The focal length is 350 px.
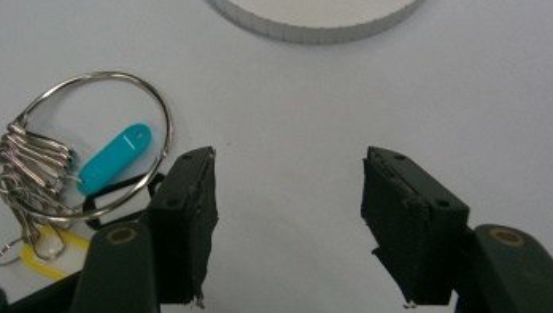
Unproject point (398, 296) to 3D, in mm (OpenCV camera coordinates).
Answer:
(59, 68, 172)

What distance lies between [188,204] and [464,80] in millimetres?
189

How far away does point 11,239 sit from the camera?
0.173 m

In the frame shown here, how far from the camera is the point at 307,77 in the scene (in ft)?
0.656

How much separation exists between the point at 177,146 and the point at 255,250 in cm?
7.0

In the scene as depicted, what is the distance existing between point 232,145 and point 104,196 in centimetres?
7.3

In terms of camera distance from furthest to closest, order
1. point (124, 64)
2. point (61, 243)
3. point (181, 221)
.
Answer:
1. point (124, 64)
2. point (61, 243)
3. point (181, 221)

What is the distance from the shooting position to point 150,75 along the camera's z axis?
19.8 centimetres

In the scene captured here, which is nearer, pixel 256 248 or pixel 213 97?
pixel 256 248

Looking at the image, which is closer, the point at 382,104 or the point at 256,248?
the point at 256,248

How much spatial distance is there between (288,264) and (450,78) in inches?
5.47

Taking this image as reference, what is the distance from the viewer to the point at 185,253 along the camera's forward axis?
0.234ft

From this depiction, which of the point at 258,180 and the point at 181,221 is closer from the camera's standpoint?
the point at 181,221

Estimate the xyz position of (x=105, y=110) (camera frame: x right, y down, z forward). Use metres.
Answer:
(-0.098, -0.026, 0.192)

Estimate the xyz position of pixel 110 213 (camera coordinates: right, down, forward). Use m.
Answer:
(-0.086, 0.030, 0.175)

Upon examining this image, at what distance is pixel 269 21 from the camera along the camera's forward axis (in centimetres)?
19.5

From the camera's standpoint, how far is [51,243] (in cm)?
17.0

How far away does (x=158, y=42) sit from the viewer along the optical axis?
8.03 inches

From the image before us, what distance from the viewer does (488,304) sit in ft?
0.194

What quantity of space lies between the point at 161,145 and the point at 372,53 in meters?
0.133

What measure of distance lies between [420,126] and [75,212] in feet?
0.624

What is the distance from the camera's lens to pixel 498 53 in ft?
0.677

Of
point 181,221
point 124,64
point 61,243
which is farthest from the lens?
point 124,64
